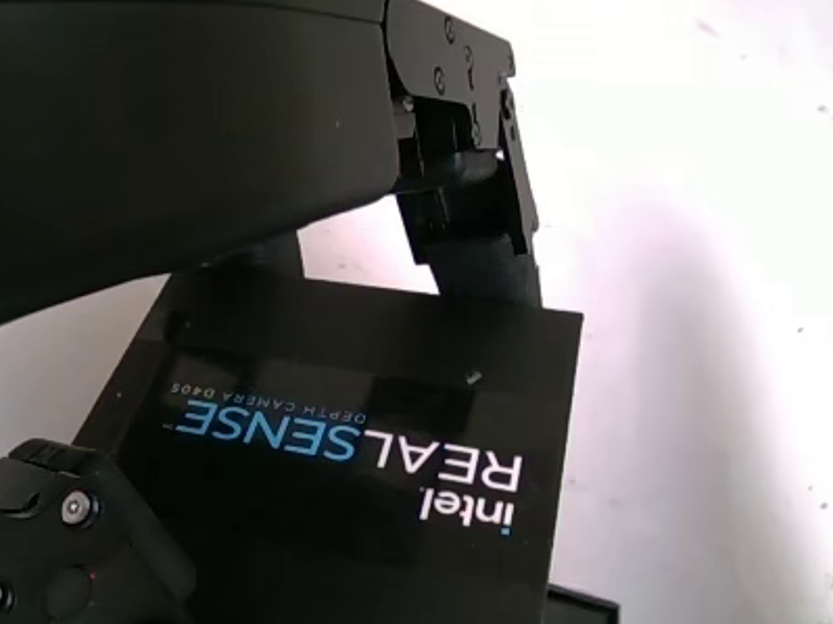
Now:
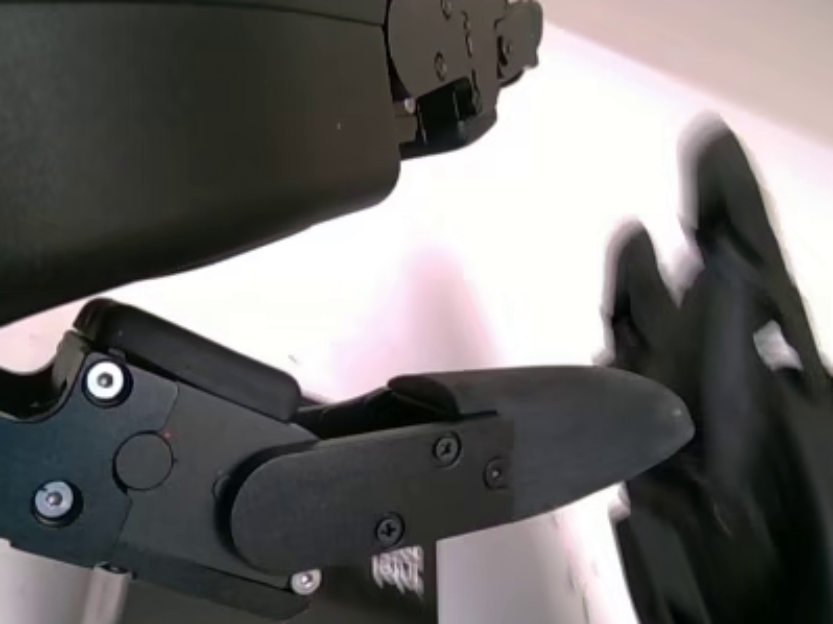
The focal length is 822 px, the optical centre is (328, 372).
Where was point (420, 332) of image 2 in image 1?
[651, 388]
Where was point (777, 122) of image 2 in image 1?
out of view
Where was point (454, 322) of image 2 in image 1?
[697, 372]
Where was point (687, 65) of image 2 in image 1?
out of view
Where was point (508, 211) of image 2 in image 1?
[784, 209]
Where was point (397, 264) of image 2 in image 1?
[627, 291]
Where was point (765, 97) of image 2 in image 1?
out of view
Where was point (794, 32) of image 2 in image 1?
out of view
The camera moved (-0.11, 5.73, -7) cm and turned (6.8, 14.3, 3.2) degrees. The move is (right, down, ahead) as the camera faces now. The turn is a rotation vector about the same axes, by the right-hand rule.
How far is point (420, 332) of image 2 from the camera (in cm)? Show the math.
Match in image 1: (651, 388)
Lens distortion: small
Without the rotation = (651, 388) rotated by (-6.8, -14.3, -3.2) degrees = (436, 471)
Parallax in y = 471 - 332 = 139 px
Pixels from centre = 471 - 372 = 99 px
Depth = (focal length * move down - pixels from centre * move ahead) / parallax = (822 * 5.73 - 99 * (-7)) / 139 = (4710.06 - (-693)) / 139 = 5403.06 / 139 = 38.9 cm
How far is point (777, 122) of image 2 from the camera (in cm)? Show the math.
Match in image 1: out of view, so can't triangulate
Depth ~ 70.7 cm
